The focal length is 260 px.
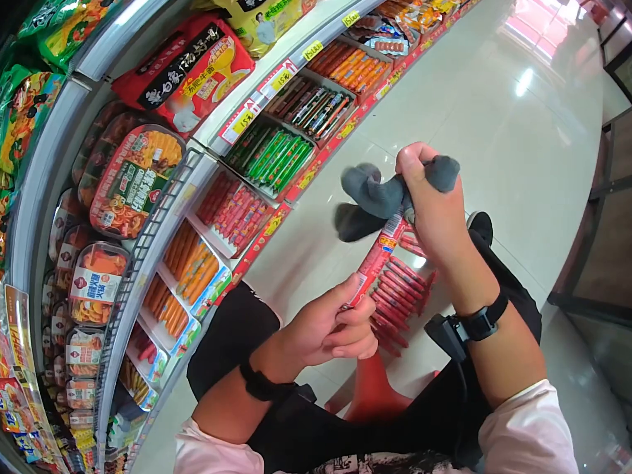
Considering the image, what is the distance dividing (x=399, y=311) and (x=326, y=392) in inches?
17.21

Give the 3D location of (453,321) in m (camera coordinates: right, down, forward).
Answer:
(0.169, 0.103, 0.269)

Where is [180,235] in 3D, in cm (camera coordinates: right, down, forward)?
(-46.3, -1.0, 78.4)

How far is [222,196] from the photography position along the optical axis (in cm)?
78.4

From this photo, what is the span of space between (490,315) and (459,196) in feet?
0.463

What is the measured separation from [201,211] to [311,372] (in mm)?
696

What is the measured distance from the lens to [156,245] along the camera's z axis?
44.6 cm

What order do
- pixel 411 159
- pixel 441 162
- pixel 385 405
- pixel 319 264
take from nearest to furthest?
pixel 441 162
pixel 411 159
pixel 385 405
pixel 319 264

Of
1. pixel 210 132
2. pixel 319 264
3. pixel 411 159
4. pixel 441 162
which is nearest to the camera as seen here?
pixel 441 162

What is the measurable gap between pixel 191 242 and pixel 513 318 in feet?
2.761

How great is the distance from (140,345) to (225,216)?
2.420 feet

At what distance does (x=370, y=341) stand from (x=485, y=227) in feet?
2.479

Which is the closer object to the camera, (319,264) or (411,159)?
(411,159)

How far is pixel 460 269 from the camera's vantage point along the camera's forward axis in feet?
0.775

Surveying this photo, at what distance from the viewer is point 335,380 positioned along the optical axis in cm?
86.4

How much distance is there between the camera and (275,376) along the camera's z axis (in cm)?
29.2

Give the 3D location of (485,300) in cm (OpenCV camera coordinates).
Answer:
(19.2, 7.0, 23.6)

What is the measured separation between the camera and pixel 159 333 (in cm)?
77.4

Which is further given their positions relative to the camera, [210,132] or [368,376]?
[368,376]

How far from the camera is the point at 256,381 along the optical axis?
28.2 centimetres

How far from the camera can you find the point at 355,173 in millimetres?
303

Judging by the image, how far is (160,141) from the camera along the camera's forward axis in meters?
0.355
